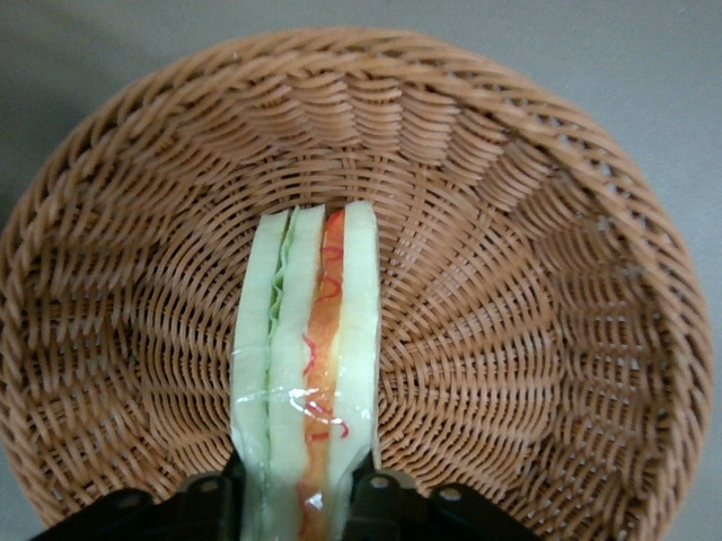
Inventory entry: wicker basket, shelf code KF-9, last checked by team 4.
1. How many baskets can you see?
You can see one basket.
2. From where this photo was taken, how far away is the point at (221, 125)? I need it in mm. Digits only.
167
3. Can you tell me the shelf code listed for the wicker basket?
KF-9
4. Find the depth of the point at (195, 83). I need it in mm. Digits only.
146
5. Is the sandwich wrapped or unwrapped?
It is wrapped in clear plastic.
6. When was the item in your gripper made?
I can't tell from the photo when it was made.
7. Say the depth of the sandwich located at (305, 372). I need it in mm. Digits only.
137
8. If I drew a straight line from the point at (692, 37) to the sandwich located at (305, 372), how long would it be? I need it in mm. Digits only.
209
